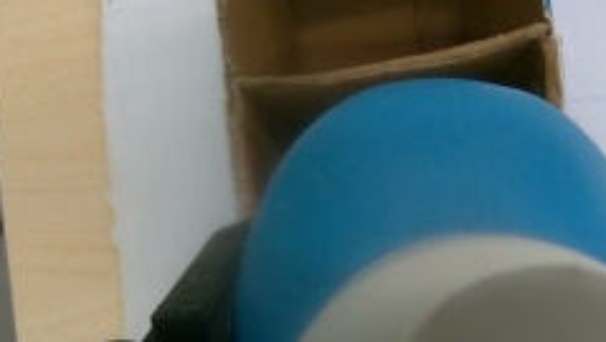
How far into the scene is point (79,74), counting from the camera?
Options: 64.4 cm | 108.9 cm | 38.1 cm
38.1 cm
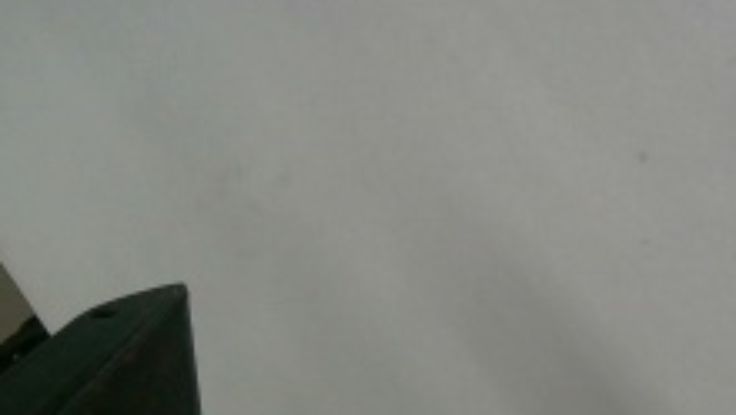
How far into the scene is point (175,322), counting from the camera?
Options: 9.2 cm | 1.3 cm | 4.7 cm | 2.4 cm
9.2 cm
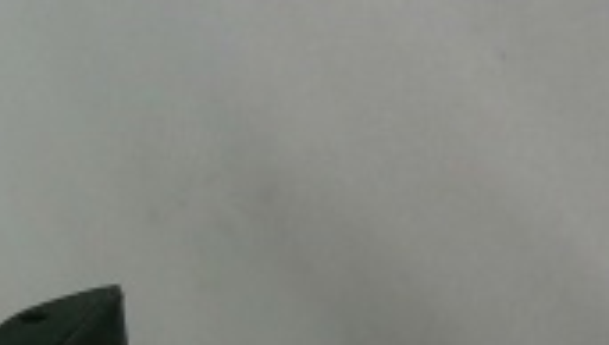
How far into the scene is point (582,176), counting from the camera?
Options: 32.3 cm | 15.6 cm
15.6 cm
